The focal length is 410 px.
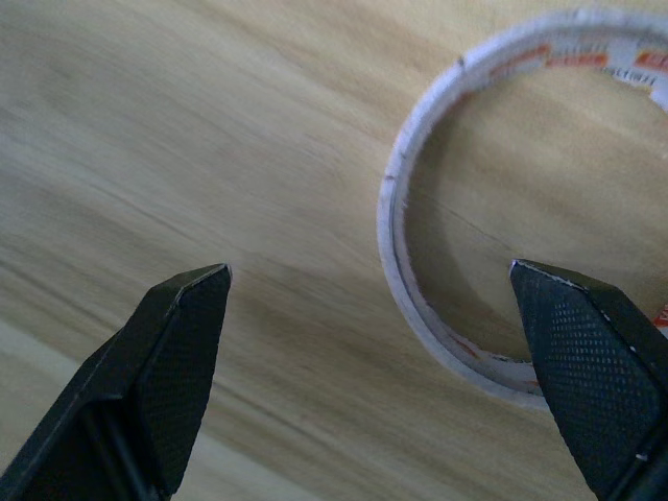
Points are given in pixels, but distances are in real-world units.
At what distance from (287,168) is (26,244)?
0.081 metres

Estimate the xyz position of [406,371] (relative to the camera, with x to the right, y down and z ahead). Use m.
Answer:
(0.021, 0.033, 0.113)

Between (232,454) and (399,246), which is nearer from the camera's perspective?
(399,246)

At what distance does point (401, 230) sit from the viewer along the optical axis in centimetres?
10.1

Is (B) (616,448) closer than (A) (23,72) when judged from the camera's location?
Yes

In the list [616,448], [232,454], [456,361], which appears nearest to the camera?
[616,448]

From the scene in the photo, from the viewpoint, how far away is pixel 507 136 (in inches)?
4.13

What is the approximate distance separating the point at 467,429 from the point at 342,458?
3.6cm

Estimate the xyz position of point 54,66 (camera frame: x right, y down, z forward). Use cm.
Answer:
(-7.8, -5.2, 11.5)

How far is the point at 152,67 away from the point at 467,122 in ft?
0.282

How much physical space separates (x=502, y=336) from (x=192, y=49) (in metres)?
0.114

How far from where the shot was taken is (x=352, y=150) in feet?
0.359

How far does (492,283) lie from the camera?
0.356 feet

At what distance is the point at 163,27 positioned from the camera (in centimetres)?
11.2

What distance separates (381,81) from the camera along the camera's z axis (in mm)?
107

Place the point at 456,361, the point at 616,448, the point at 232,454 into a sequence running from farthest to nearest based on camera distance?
the point at 232,454 > the point at 456,361 > the point at 616,448

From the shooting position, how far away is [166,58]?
0.112 meters

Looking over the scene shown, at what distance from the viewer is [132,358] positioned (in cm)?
6.3

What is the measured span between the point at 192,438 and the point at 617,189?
11.5cm

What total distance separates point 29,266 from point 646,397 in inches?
5.87

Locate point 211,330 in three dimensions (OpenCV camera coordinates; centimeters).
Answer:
(-2.4, 1.6, 8.4)

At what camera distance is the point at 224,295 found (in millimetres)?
93

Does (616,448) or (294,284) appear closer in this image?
(616,448)
